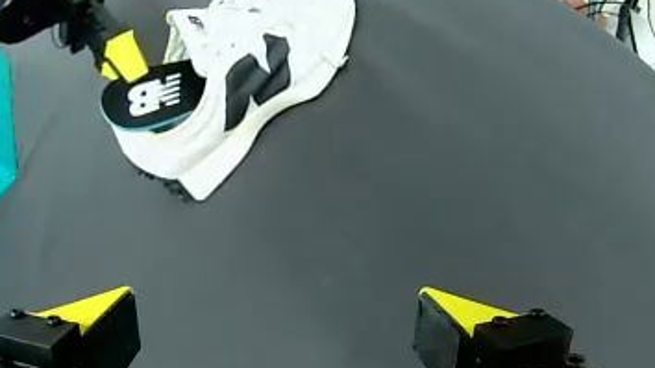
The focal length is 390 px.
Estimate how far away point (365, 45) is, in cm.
39.4
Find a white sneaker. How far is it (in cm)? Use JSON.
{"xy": [267, 47], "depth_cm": 34.8}
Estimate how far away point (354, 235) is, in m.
0.313
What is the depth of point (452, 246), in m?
0.279
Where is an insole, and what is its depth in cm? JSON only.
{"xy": [160, 100], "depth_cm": 31.2}
